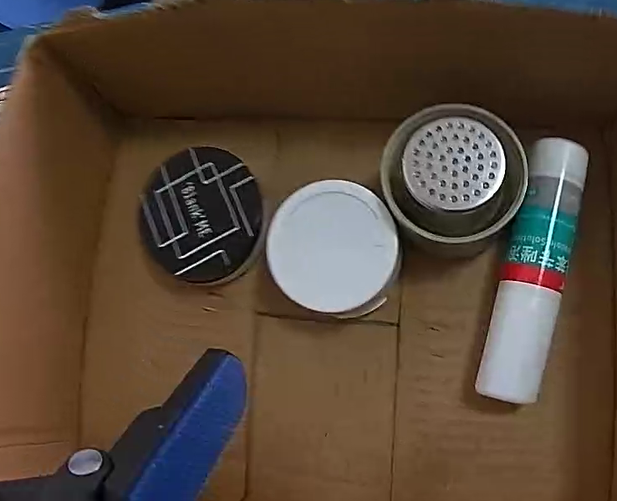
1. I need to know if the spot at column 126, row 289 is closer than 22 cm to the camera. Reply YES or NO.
NO.
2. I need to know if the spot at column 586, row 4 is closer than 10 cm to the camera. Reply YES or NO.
NO.
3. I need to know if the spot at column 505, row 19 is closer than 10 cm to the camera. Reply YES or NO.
NO.
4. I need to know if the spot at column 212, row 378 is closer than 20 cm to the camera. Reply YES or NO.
YES.
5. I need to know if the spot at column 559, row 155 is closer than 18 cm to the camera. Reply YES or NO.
NO.
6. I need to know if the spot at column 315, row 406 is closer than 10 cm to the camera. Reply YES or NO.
NO.
